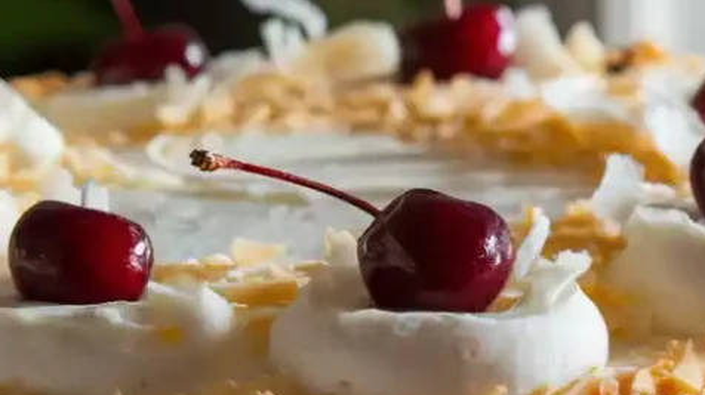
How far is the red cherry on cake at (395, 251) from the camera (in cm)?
67.1
